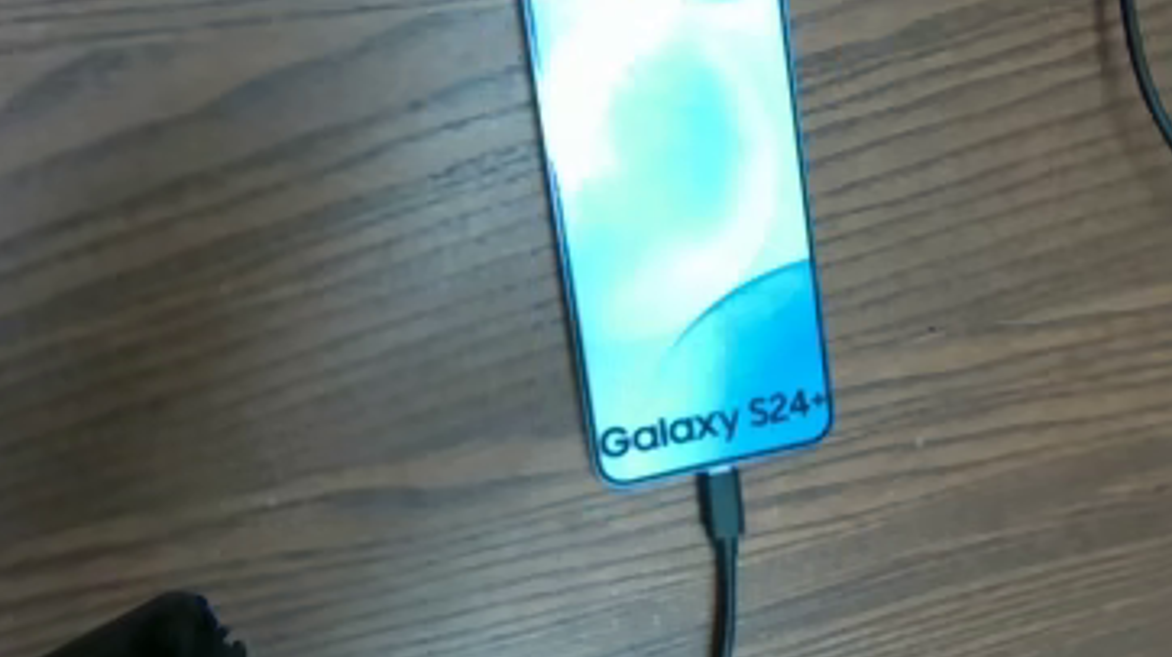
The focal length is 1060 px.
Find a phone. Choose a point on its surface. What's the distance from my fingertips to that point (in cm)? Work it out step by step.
Where the fingertips would meet: at (729, 656), depth ≈ 9.5 cm
Phone: at (655, 8), depth ≈ 29.7 cm
Ahead = object depth - fingertip depth = 29.7 - 9.5 = 20.2 cm
Right of the fingertips ≈ -2.3 cm
Down from the fingertips ≈ -11.2 cm
Distance = √(ahead² + right² + down²) = √(20.2² + (-2.3)² + (-11.2)²) = 23.2 cm
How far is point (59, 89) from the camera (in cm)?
26.0
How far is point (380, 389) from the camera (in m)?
0.29
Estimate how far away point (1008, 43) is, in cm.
34.4
